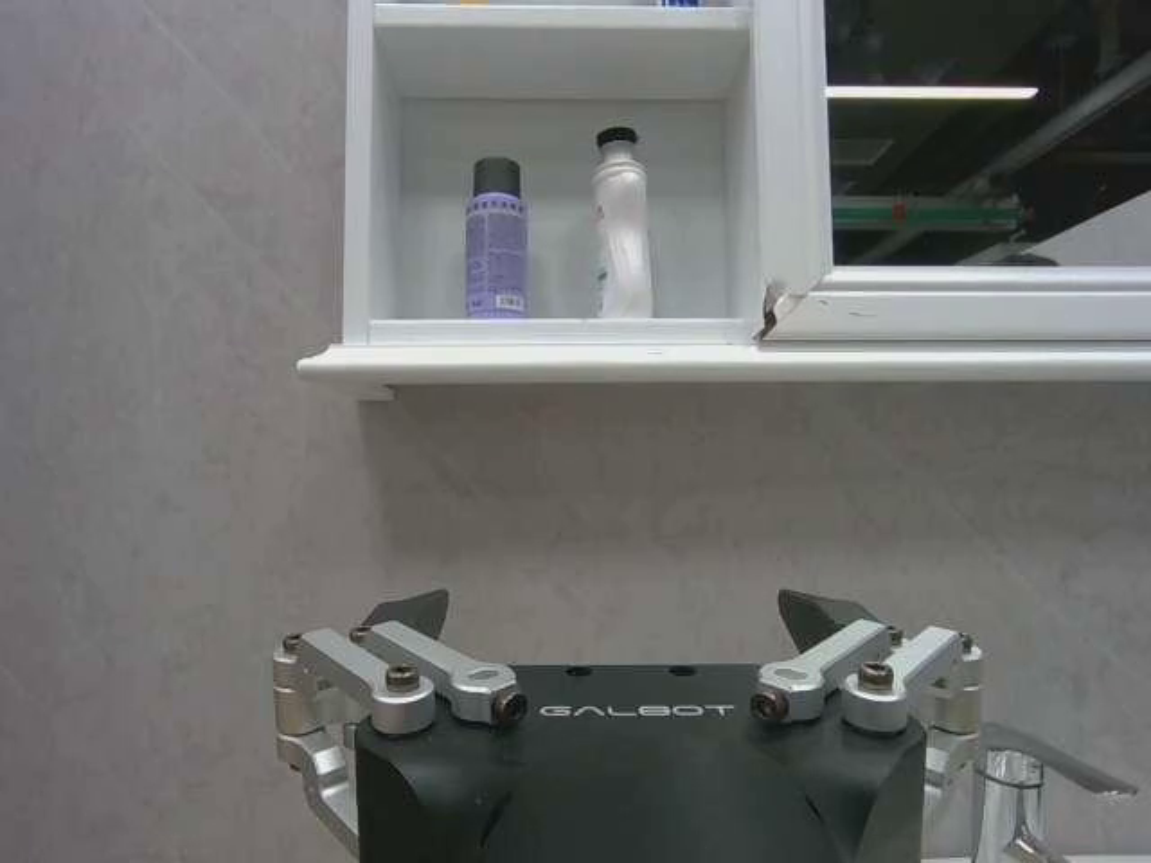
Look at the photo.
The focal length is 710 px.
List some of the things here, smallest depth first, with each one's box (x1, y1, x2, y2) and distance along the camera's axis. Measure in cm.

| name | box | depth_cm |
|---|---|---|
| chrome faucet | [973, 723, 1138, 863] | 46.5 |
| purple bottle | [466, 156, 527, 318] | 49.1 |
| white tube | [593, 128, 653, 318] | 49.6 |
| white wall cabinet | [299, 0, 1151, 397] | 56.4 |

